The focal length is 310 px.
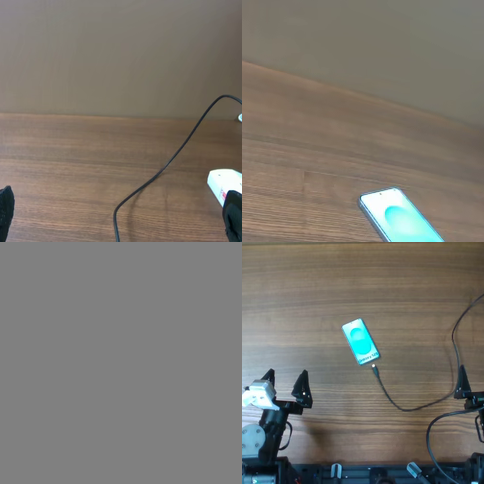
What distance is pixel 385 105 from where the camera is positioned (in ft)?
2.163

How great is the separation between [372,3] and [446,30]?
0.162m

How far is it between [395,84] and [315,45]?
189mm

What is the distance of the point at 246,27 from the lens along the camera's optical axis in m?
0.548

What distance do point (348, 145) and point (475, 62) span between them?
37.0cm

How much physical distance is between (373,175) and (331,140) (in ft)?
0.271

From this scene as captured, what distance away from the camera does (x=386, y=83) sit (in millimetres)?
664

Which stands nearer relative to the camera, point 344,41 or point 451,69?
point 344,41

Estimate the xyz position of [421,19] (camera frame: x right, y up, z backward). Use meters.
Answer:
(0.113, 0.194, -0.602)

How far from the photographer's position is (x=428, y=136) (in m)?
0.608

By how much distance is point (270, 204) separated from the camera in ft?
1.047

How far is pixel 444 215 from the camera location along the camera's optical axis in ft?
1.371

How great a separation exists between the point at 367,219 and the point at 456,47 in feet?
1.430

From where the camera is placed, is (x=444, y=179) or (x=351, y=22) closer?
(x=444, y=179)

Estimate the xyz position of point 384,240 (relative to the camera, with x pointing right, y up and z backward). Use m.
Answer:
(0.023, -0.129, -0.338)

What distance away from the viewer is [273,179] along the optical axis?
0.348m

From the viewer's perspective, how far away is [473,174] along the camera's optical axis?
1.802 ft

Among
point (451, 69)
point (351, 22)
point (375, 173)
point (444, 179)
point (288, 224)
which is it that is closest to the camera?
point (288, 224)

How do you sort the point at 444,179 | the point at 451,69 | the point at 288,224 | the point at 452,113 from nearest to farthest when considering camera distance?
the point at 288,224 < the point at 444,179 < the point at 451,69 < the point at 452,113

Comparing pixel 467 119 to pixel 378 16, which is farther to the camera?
pixel 467 119

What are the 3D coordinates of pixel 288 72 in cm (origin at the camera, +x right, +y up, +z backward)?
(-14.7, 9.6, -60.9)

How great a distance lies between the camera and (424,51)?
2.101 ft

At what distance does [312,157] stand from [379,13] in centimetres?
31.4
